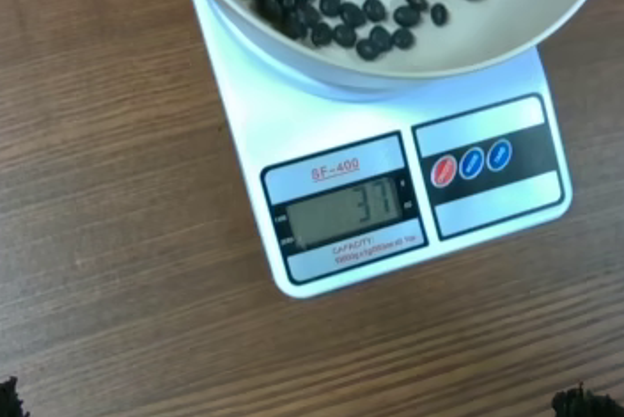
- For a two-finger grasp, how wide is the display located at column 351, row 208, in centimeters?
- about 2.0 cm
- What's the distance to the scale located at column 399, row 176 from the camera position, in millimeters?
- about 265 mm
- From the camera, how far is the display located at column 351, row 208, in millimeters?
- about 263 mm
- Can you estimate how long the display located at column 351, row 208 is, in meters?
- about 0.050 m
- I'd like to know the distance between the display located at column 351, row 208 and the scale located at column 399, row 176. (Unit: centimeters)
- about 2.7 cm
